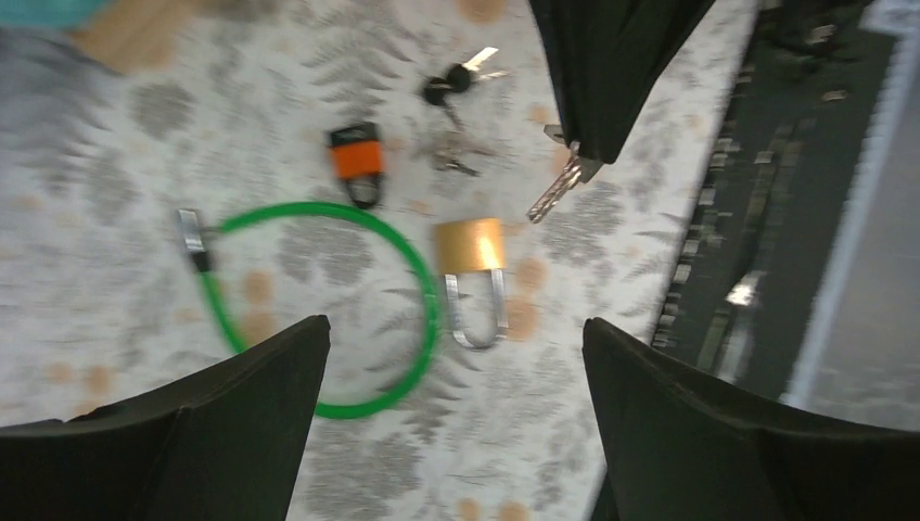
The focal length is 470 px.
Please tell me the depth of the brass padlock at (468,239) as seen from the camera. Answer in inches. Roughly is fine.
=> 16 inches
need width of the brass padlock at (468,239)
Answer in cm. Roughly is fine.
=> 5 centimetres
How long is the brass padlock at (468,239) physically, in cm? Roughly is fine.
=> 11 centimetres
